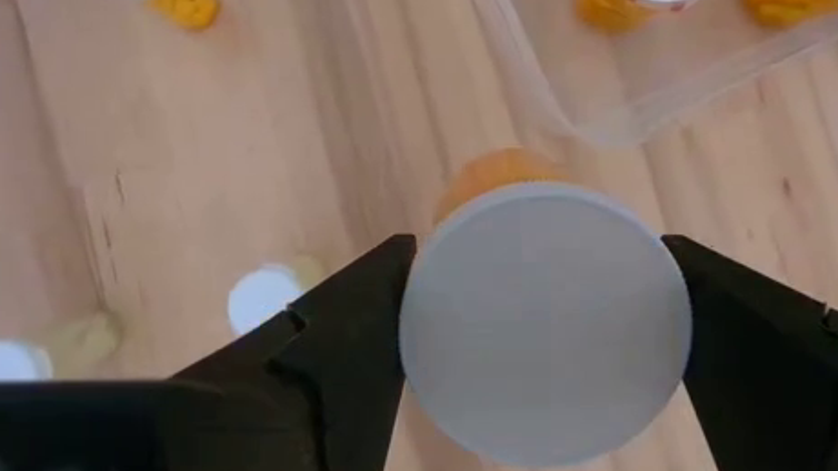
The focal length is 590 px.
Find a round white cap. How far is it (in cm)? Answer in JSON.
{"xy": [548, 308], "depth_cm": 8.5}
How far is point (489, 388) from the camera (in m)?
0.085
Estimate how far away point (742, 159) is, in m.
0.288
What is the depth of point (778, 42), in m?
0.292
